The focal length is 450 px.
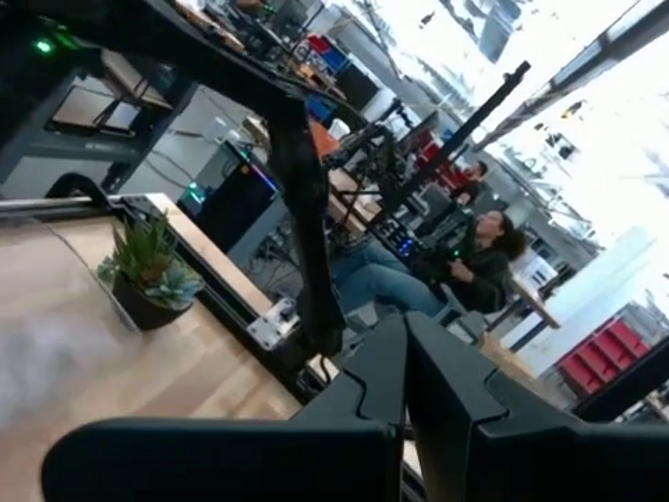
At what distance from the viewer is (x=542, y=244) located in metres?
5.092

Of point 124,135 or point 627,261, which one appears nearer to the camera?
point 124,135

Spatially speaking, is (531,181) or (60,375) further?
(531,181)

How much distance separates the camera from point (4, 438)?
0.394 m

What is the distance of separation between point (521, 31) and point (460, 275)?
329.8 cm

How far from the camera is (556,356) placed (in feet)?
14.968

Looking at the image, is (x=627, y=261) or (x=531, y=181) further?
(x=531, y=181)

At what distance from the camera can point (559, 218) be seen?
197.57 inches

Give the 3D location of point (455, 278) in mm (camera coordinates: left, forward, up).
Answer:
(-729, 2687, -164)

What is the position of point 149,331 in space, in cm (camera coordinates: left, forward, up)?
(24.7, 61.7, -10.8)

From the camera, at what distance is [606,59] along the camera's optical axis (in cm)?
281.0

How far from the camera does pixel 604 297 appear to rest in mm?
4417

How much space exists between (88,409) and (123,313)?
0.148m

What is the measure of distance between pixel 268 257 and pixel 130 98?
1572mm

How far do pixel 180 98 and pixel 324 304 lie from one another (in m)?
1.695

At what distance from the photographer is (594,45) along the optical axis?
2878 mm

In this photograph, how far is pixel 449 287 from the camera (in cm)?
275.1
